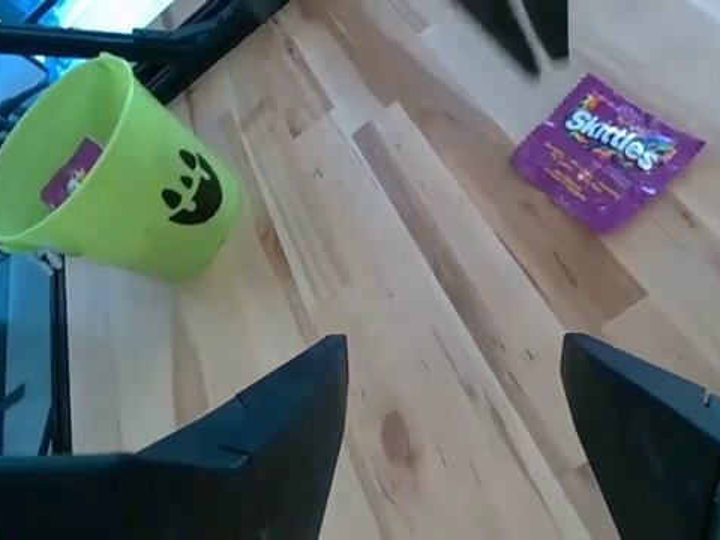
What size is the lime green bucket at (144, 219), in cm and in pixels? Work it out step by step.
Real size ≈ 16.5 cm
Edge pixels: (24, 114), (179, 278)
Size in the image = sqrt((179 - 24)^2 + (278 - 114)^2) = 226 px
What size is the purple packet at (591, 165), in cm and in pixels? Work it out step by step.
Real size ≈ 7.2 cm
Edge pixels: (556, 203), (643, 112)
Size in the image = sqrt((643 - 556)^2 + (203 - 112)^2) = 126 px
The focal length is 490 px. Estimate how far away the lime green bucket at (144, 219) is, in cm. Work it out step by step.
Depth = focal length * real size / size in the image = 490 * 16.5 / 226 = 35.8 cm
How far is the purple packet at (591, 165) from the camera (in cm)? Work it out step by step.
Depth = focal length * real size / size in the image = 490 * 7.2 / 126 = 28.0 cm
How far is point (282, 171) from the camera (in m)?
0.395
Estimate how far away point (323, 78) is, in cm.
42.0
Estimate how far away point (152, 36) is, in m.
0.471
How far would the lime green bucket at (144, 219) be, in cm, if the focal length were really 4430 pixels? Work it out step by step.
Depth = focal length * real size / size in the image = 4430 * 16.5 / 226 = 323.4 cm
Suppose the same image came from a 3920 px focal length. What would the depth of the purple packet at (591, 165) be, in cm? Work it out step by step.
Depth = focal length * real size / size in the image = 3920 * 7.2 / 126 = 224.0 cm
